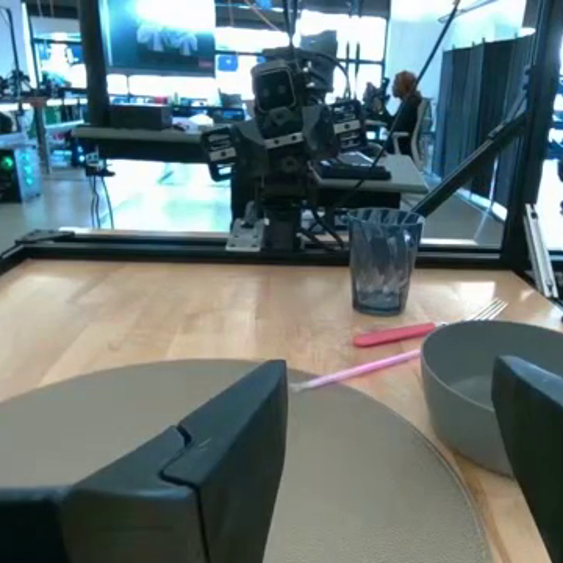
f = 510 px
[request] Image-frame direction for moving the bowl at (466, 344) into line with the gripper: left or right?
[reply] left
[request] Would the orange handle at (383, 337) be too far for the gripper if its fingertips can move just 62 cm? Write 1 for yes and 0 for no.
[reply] 0
